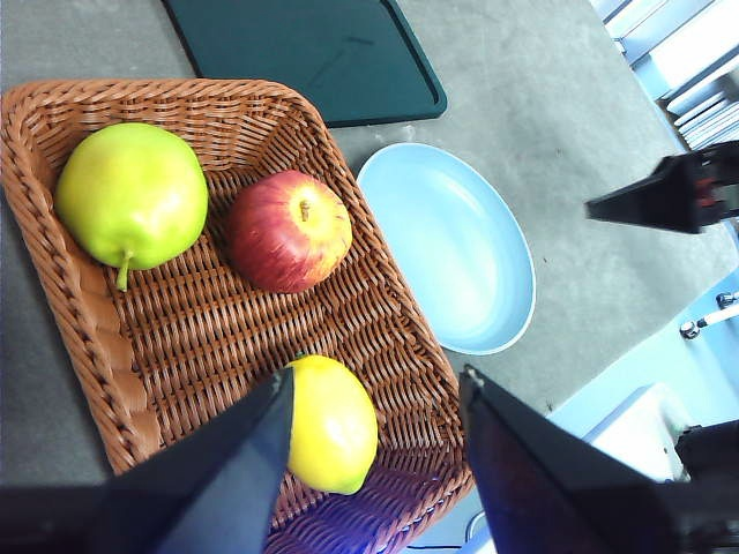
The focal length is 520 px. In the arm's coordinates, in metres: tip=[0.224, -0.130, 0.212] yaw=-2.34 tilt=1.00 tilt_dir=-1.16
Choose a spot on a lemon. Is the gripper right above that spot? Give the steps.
Lemon: at (335, 420)
Going straight down, the gripper lands at: (186, 495)
Offset right in the image ~ -0.021 m, after correcting for the viewing angle (in raw pixels, the point is right of the landing spot)
Offset up in the image ~ -0.017 m, after correcting for the viewing angle (in raw pixels, the point is above the landing spot)
Image right, in the arm's axes = (cos(yaw), sin(yaw)) = (cos(-2.34), sin(-2.34)) = (-0.696, -0.718)
Image up, in the arm's axes = (-sin(yaw), cos(yaw)) = (0.718, -0.696)
Move = offset right * image right + offset up * image up = -0.021 * (-0.696, -0.718) + (-0.017) * (0.718, -0.696) = (0.002, 0.027) m
New position = tip + move = (0.224, -0.130) + (0.002, 0.027) = (0.226, -0.103) m
Length of the move = sqrt(0.002**2 + 0.027**2) = 0.027 m
Lined up (within 0.02 m)? 0.027 >= 0.02, so no
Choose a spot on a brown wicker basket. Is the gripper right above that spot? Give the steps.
Brown wicker basket: at (165, 352)
Going straight down, the gripper lands at: (186, 495)
Offset right in the image ~ -0.029 m
Offset up in the image ~ 0.071 m
Image right, in the arm's axes = (cos(yaw), sin(yaw)) = (cos(-2.34), sin(-2.34)) = (-0.696, -0.718)
Image up, in the arm's axes = (-sin(yaw), cos(yaw)) = (0.718, -0.696)
Move = offset right * image right + offset up * image up = -0.029 * (-0.696, -0.718) + 0.071 * (0.718, -0.696) = (0.071, -0.029) m
New position = tip + move = (0.224, -0.130) + (0.071, -0.029) = (0.295, -0.159) m
Length of the move = sqrt(0.071**2 + (-0.029)**2) = 0.077 m
Lined up (within 0.02 m)? 0.077 >= 0.02, so no
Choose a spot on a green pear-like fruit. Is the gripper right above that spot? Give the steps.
Green pear-like fruit: at (132, 189)
Going straight down, the gripper lands at: (186, 495)
Offset right in the image ~ -0.067 m
Offset up in the image ~ 0.121 m
Image right, in the arm's axes = (cos(yaw), sin(yaw)) = (cos(-2.34), sin(-2.34)) = (-0.696, -0.718)
Image up, in the arm's axes = (-sin(yaw), cos(yaw)) = (0.718, -0.696)
Move = offset right * image right + offset up * image up = -0.067 * (-0.696, -0.718) + 0.121 * (0.718, -0.696) = (0.134, -0.036) m
New position = tip + move = (0.224, -0.130) + (0.134, -0.036) = (0.358, -0.166) m
Length of the move = sqrt(0.134**2 + (-0.036)**2) = 0.139 m
Lined up (within 0.02 m)? 0.139 >= 0.02, so no
